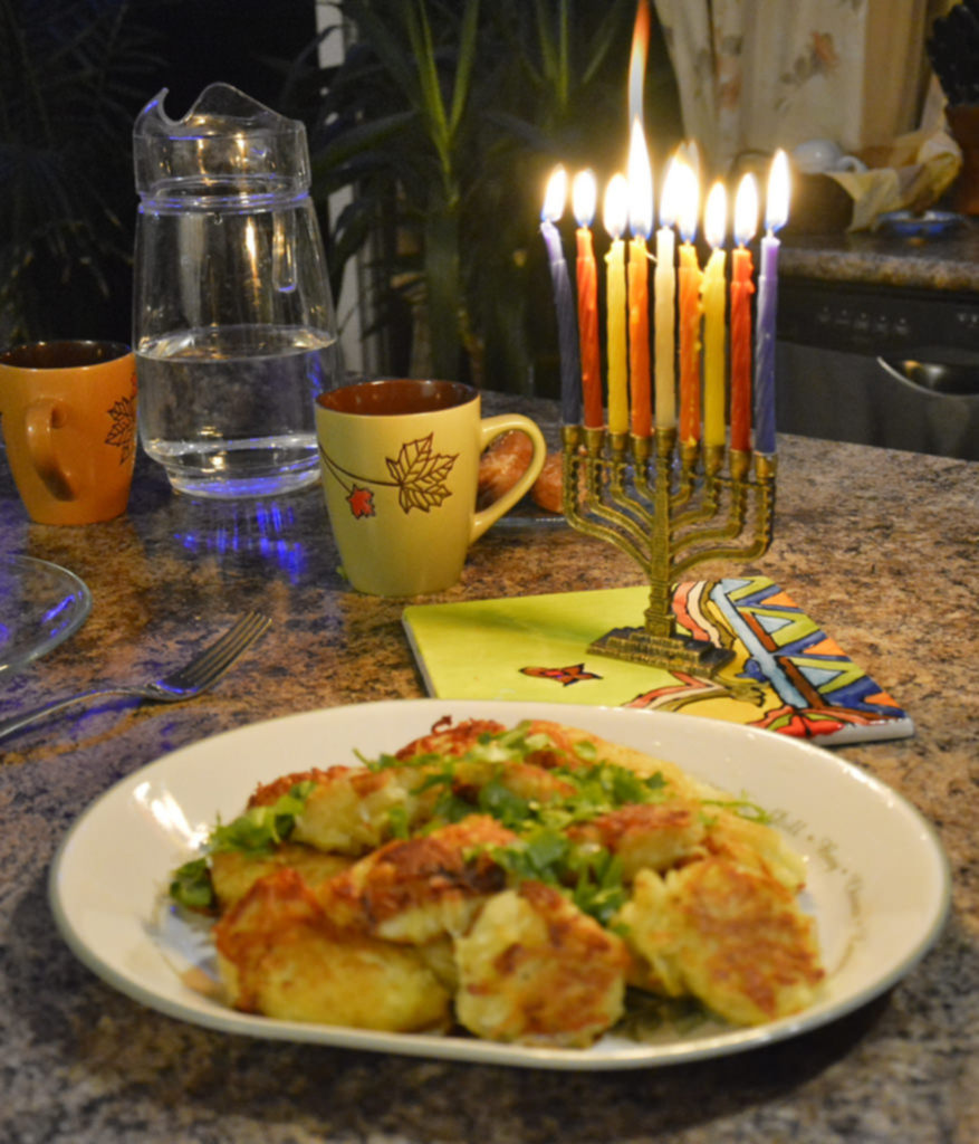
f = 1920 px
Q: Tell me how long the white oval plate at (762,768) is, end to end. (Unit: cm) Format: JSON
A: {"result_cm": 33.8}
Q: Let's figure out how wide the yellow candle at (666,303) is. (Unit: cm) Format: JSON
A: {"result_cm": 0.9}
Q: The length of the food on plate at (505,889) is what, in cm? Format: JSON
A: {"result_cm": 21.6}
Q: Quick check: width of the lit candle at (639,279), in cm? Format: JSON
A: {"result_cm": 0.9}
